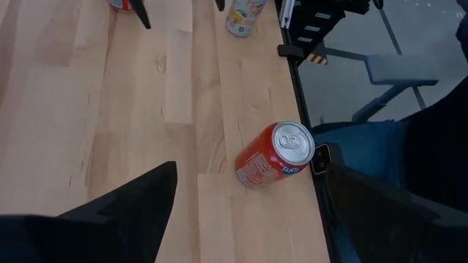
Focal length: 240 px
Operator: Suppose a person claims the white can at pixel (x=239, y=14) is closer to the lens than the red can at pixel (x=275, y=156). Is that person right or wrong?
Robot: wrong
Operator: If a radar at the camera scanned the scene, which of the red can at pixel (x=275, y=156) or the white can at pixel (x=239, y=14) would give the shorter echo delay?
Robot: the red can
